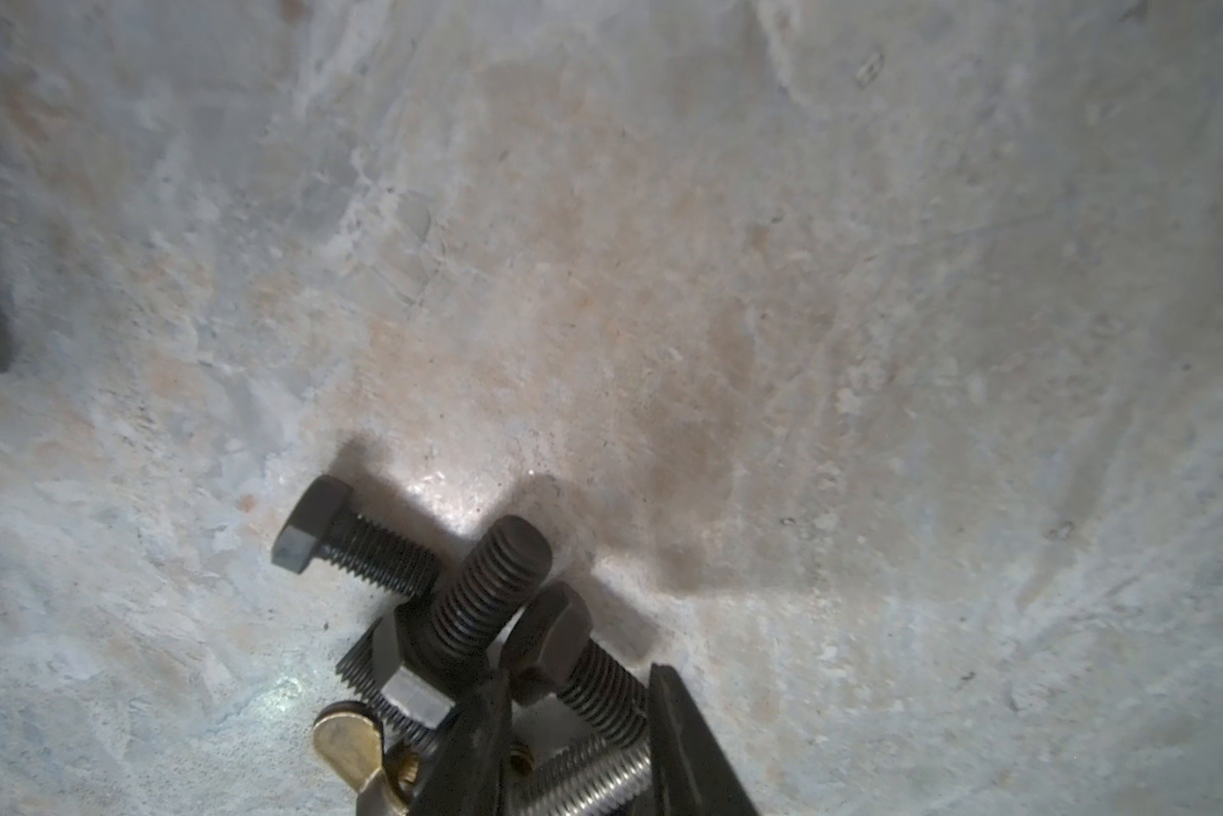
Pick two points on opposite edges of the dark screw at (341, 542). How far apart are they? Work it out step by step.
Physical size ≈ 3.2 cm
Opposite edges: (291, 513), (428, 592)
Apparent size = sqrt((428 - 291)^2 + (592 - 513)^2) = 158 px
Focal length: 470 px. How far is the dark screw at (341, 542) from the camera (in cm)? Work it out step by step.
Depth = focal length * physical size / apparent size = 470 * 3.2 / 158 = 9.5 cm
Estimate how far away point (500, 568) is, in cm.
9.6
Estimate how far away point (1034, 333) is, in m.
0.09
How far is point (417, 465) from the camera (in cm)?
10.6
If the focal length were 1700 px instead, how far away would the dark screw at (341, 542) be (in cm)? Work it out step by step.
Depth = focal length * physical size / apparent size = 1700 * 3.2 / 158 = 34.4 cm
